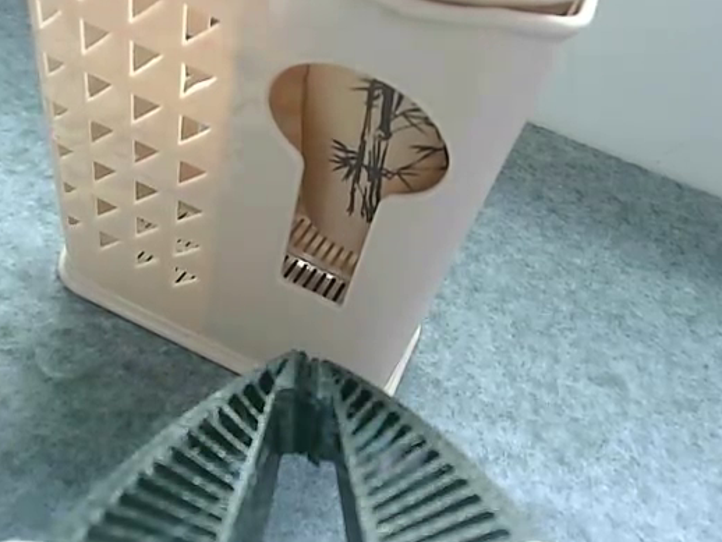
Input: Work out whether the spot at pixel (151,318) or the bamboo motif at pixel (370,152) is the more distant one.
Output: spot at pixel (151,318)
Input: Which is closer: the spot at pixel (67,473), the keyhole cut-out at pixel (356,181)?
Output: keyhole cut-out at pixel (356,181)
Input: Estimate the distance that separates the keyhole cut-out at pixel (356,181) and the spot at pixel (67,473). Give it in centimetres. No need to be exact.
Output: 13
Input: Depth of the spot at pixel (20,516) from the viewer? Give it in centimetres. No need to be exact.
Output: 18
